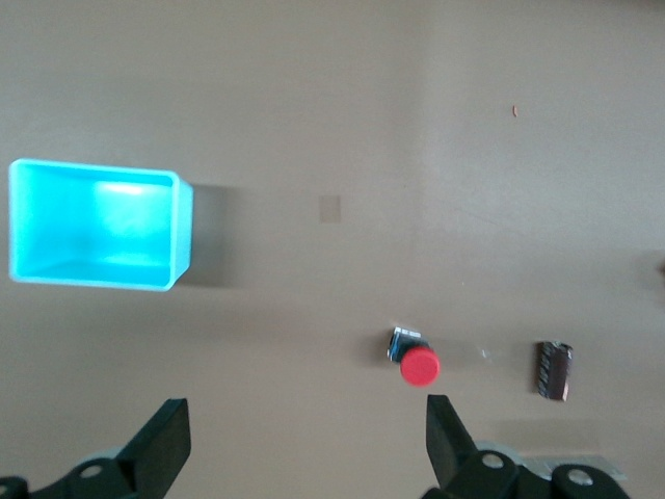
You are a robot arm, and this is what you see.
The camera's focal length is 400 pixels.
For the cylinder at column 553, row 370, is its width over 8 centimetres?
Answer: no
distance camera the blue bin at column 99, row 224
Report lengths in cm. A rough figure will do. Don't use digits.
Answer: forty-four centimetres
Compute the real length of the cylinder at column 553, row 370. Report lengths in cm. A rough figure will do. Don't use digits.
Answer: seven centimetres
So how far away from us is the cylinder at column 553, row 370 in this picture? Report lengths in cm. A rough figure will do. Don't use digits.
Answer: forty-six centimetres
